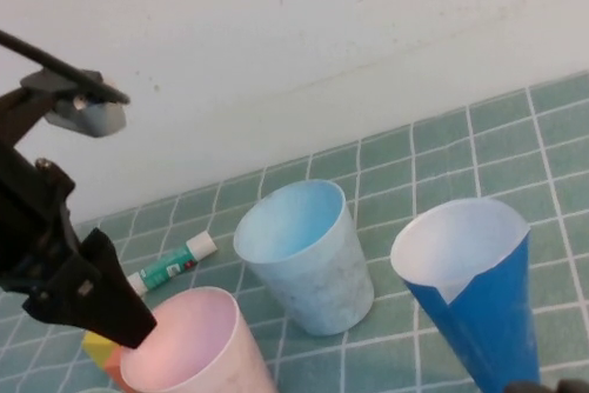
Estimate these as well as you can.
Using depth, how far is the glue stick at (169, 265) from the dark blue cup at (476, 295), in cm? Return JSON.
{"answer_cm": 37.5}
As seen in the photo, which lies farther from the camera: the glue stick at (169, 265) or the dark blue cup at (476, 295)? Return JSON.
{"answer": "glue stick"}
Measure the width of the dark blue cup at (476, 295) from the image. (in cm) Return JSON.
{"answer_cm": 5.0}
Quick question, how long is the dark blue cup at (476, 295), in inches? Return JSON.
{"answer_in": 3.5}
